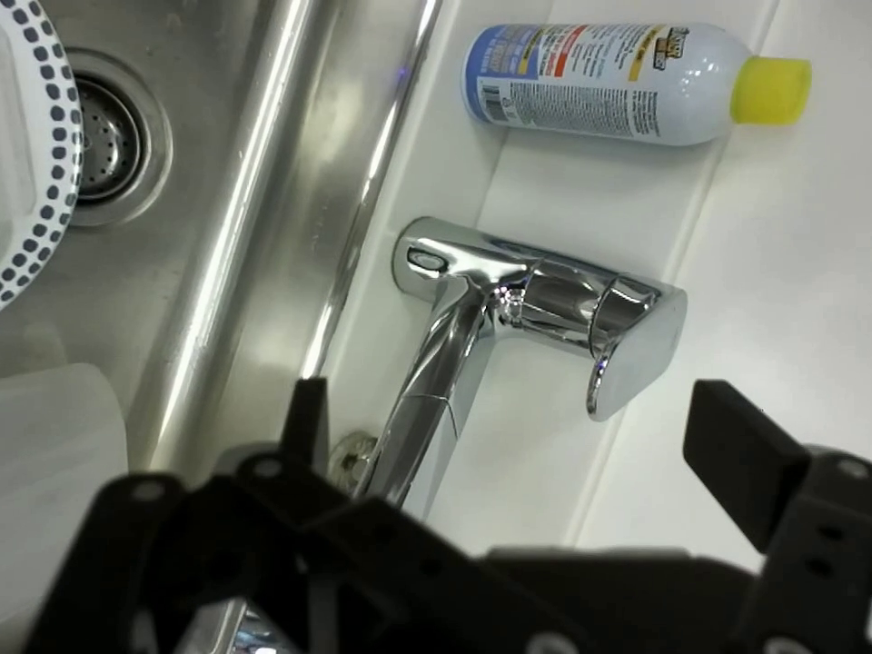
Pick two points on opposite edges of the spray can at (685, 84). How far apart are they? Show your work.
Physical size ≈ 20.4 cm
Edge pixels: (462, 81), (809, 86)
Size in the image = sqrt((809 - 462)^2 + (86 - 81)^2) = 347 px
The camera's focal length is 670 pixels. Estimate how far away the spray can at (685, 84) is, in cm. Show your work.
Distance from the camera = focal length * physical size / size in the image = 670 * 20.4 / 347 = 39.4 cm
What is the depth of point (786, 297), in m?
0.38
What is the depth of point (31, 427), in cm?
40.7
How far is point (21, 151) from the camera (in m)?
0.40
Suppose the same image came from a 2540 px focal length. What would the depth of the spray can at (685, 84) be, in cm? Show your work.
Distance from the camera = focal length * physical size / size in the image = 2540 * 20.4 / 347 = 149.3 cm
